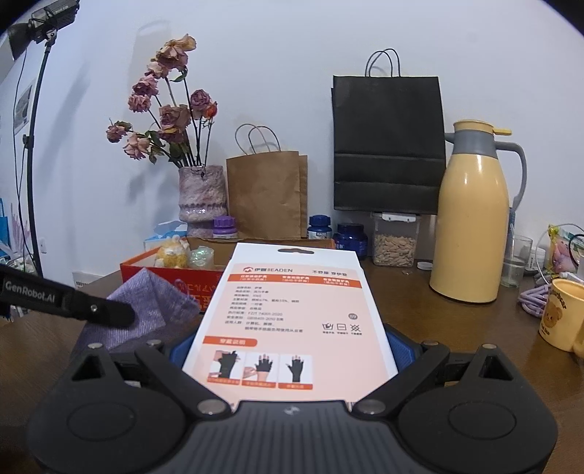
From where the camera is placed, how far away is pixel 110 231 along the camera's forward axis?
35.43 inches

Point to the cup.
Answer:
(560, 314)

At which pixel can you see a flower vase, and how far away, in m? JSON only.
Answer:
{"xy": [201, 197], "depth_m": 0.639}

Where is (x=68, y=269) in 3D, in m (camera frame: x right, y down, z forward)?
(-1.160, 0.035, 1.047)

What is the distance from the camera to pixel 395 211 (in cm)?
54.2

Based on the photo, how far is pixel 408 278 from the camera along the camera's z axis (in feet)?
1.693

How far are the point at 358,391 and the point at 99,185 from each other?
117.1 centimetres

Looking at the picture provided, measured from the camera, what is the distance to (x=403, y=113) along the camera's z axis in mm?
487

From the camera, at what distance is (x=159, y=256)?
38.0 centimetres

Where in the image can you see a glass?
[517, 259]

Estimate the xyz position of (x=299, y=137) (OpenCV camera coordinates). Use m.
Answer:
(0.018, -0.329, 0.658)

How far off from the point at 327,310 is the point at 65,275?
1550 millimetres

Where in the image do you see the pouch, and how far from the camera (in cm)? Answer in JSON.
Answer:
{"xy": [153, 306], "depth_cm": 20.9}

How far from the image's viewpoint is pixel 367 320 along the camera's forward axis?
127mm

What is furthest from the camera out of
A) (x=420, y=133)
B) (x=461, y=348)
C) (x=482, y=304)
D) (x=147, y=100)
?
(x=147, y=100)

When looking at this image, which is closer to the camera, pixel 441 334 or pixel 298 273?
pixel 298 273

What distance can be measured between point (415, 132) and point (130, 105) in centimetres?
72.4

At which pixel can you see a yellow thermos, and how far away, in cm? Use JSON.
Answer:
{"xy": [471, 219], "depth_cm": 35.8}

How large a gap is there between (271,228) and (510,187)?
0.669 m

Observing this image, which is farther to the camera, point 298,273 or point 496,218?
point 496,218

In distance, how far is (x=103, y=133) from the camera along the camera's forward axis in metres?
0.796

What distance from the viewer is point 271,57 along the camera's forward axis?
60.2cm
